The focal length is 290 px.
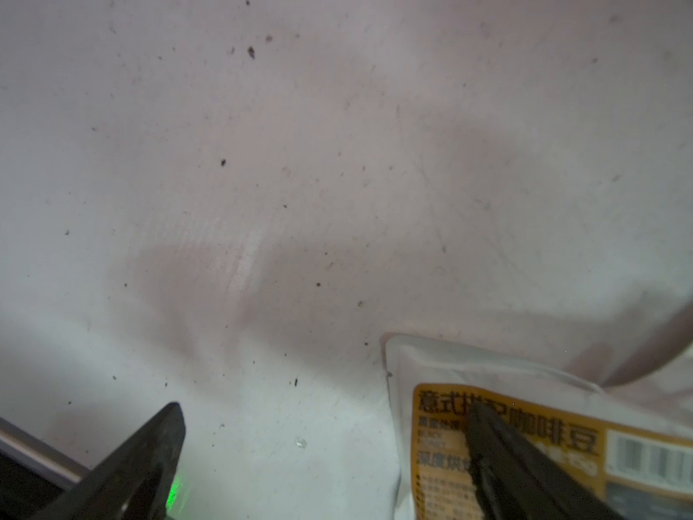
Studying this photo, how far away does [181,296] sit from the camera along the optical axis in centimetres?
10.4

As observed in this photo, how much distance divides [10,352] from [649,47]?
241mm

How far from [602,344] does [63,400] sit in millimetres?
210

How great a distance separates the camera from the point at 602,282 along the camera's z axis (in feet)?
0.315

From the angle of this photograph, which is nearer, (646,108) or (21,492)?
(646,108)

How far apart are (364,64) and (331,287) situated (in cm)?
6.5

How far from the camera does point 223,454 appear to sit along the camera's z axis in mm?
121

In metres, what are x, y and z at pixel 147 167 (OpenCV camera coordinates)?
(-0.067, -0.029, 0.092)

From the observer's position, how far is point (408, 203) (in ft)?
0.304

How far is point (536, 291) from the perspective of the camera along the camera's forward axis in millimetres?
98

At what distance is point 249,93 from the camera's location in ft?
0.282

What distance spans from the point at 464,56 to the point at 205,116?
7.8cm

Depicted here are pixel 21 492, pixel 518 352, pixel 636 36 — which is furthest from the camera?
pixel 21 492

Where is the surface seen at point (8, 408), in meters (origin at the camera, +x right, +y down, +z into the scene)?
(-0.156, 0.064, 0.121)

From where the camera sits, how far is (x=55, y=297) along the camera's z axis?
0.106m

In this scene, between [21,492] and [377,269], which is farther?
[21,492]

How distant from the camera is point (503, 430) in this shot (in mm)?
85

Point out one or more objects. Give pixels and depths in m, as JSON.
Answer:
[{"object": "orange-yellow bag", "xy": [557, 428], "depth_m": 0.096}]
